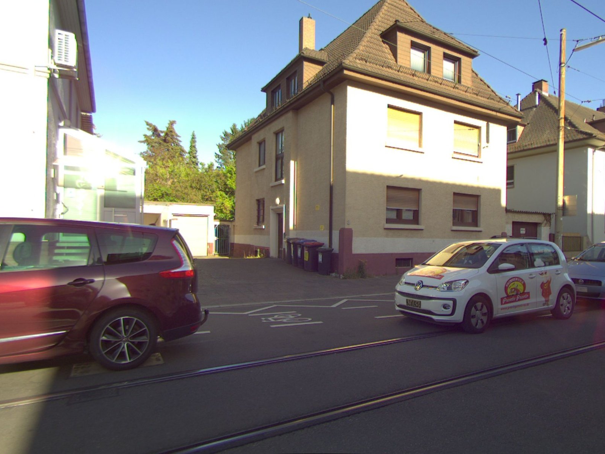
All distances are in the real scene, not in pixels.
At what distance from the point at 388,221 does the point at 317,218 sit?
274 cm

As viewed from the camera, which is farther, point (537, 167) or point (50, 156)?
point (537, 167)

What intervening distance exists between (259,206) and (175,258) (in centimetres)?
1520

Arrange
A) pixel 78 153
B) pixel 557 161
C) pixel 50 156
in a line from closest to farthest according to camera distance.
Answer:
pixel 50 156, pixel 78 153, pixel 557 161

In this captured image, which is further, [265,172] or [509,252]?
[265,172]

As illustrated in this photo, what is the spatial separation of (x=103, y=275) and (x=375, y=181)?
10890 millimetres

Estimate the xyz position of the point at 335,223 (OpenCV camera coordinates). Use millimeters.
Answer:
(1218, -107, 13352)

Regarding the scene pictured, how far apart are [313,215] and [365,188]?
8.20ft

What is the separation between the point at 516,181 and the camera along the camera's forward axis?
79.0ft

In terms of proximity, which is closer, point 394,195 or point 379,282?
point 379,282

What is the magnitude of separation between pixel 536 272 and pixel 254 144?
1621cm

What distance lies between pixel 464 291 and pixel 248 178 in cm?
1664

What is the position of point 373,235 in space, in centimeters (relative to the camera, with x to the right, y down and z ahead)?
(263, 29, 1357)

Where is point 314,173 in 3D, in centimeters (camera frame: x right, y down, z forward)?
(48, -206, 1485)

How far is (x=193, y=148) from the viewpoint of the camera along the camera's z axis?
6291 cm

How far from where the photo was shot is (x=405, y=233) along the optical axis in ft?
47.0

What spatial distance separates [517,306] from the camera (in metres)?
6.20

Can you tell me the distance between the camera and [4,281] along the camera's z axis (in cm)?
371

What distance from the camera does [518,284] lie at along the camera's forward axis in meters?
6.17

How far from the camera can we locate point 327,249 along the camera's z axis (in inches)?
521

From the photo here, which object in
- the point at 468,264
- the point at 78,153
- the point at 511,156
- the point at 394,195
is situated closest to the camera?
the point at 468,264

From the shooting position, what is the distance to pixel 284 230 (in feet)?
54.4

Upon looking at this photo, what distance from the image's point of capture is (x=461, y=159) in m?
15.7
